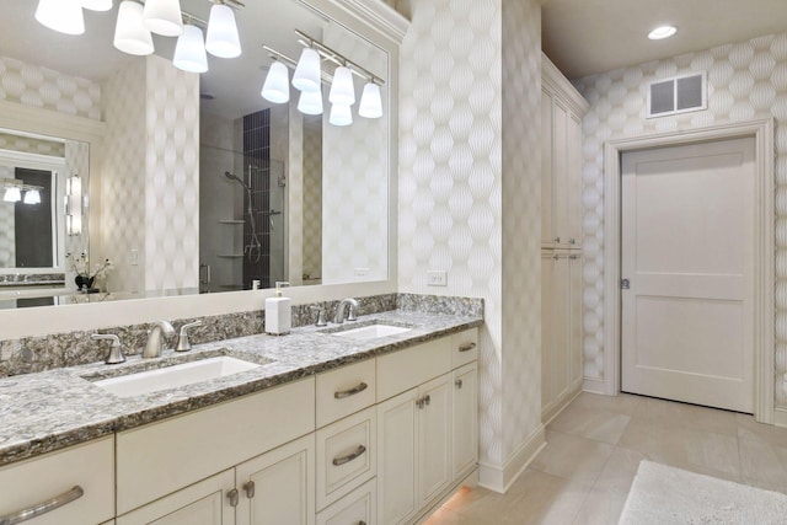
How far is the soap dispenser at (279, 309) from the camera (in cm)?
179.3
